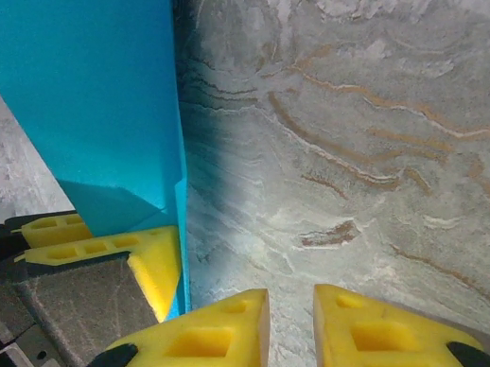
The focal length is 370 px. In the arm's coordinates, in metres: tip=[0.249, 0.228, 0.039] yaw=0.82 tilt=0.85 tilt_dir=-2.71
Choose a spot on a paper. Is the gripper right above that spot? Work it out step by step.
Paper: pixel (97, 89)
Where the gripper would land: (352, 274)
Gap right in the image ~ -0.088 m
Gap up in the image ~ 0.058 m
Image right, in the arm's axes = (cos(yaw), sin(yaw)) = (cos(0.82), sin(0.82)) = (0.682, 0.731)
Image up, in the arm's axes = (-sin(yaw), cos(yaw)) = (-0.731, 0.682)
Move = gap right * image right + gap up * image up = -0.088 * (0.682, 0.731) + 0.058 * (-0.731, 0.682) = (-0.102, -0.025) m
New position = tip + move = (0.249, 0.228) + (-0.102, -0.025) = (0.147, 0.203) m
Length of the move = sqrt((-0.102)**2 + (-0.025)**2) = 0.105 m
Lined up (within 0.02 m)? 0.105 >= 0.02, so no
